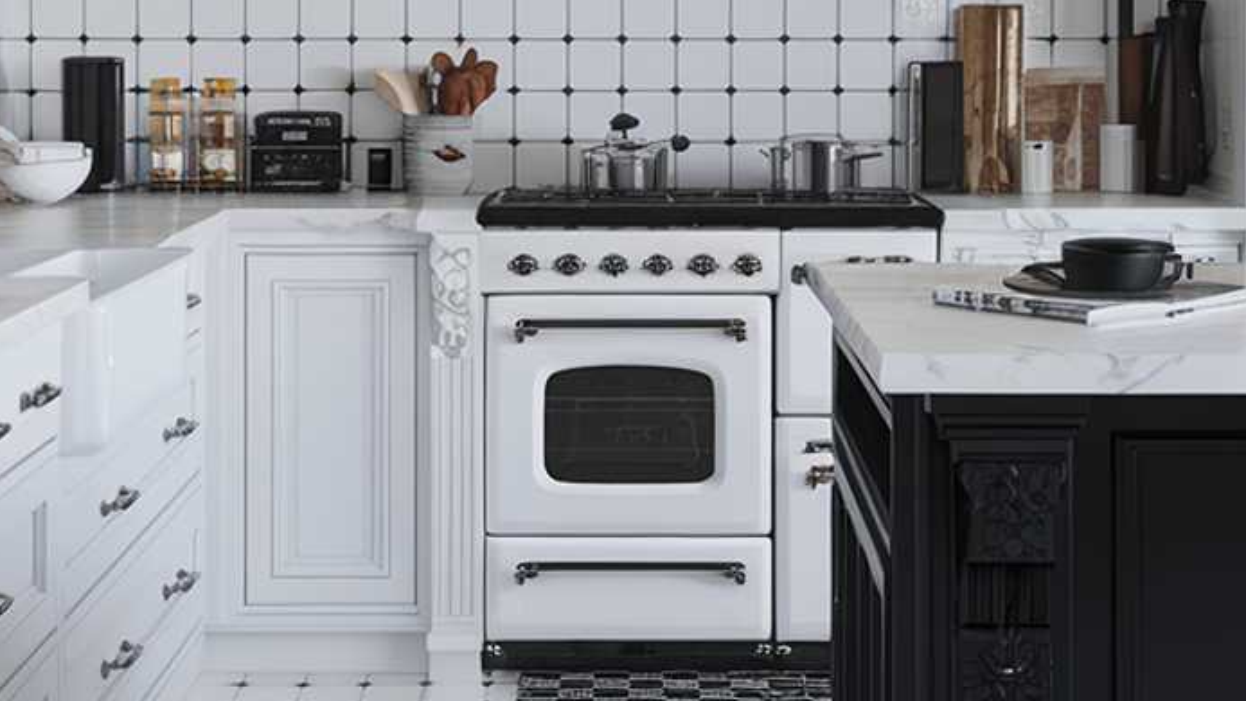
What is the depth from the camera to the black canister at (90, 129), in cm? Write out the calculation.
Opposite edges: (93, 54), (92, 191)
Physical span parallel to the image plane ≈ 29.3 cm
Span in the image = √((93 − 92)² + (191 − 54)²) = 137 px
Focal length ≈ 2100 px
Depth = focal length × physical span ÷ span in the image = 2100 × 29.3 ÷ 137 = 449.1 cm
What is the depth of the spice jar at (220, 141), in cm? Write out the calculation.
Opposite edges: (220, 77), (220, 191)
Physical span parallel to the image plane ≈ 24.6 cm
Span in the image = 191 − 77 = 114 px
Depth = focal length × physical span ÷ span in the image = 2100 × 24.6 ÷ 114 = 453.2 cm
